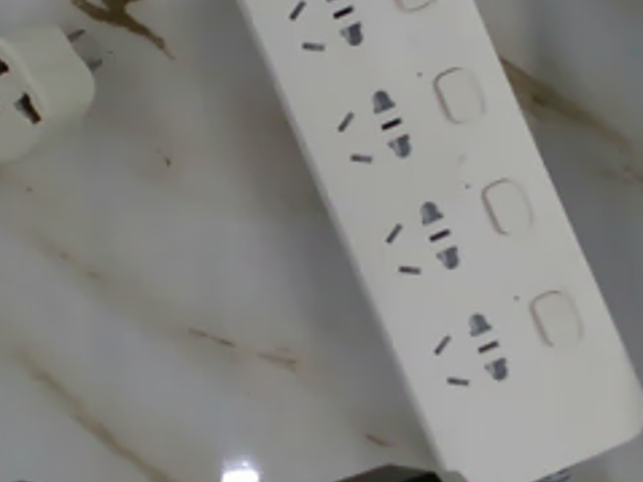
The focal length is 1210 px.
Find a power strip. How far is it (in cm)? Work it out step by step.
Pixel: (356, 1)
Edge pixels: (339, 235), (537, 149)
Size in pixels = sqrt((537 - 339)^2 + (235 - 149)^2) = 216 px
Real size ≈ 7.4 cm
Distance from the camera = focal length * real size / size in pixels = 1210 * 7.4 / 216 = 41.5 cm
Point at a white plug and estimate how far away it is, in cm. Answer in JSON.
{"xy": [14, 76], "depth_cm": 40.3}
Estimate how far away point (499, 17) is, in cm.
44.7
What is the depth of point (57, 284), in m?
0.446
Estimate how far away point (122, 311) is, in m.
0.446
